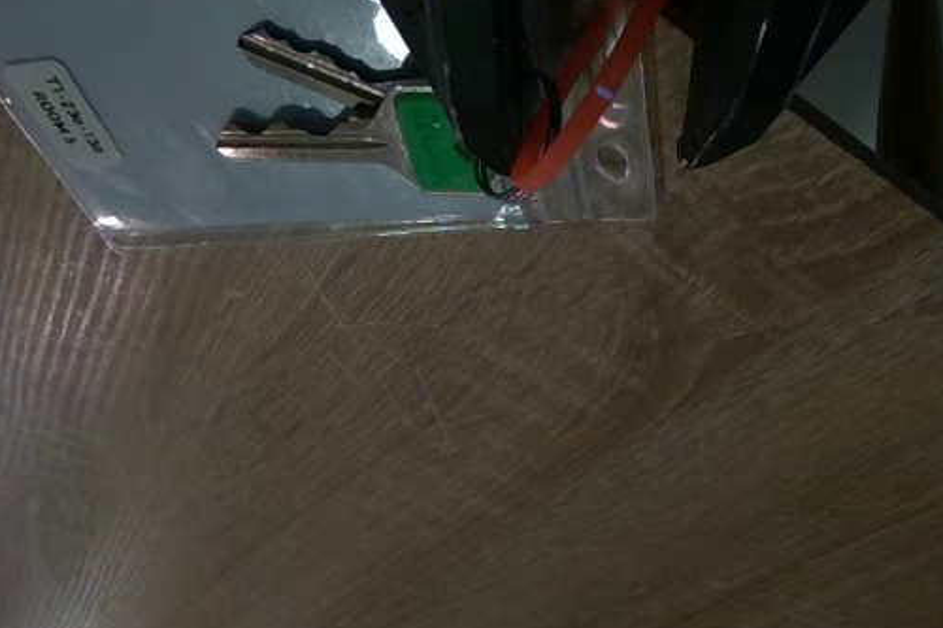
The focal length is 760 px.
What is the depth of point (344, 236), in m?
0.150
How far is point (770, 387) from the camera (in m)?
0.166
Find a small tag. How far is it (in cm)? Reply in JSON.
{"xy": [70, 131], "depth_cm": 13.8}
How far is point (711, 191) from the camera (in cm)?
13.1
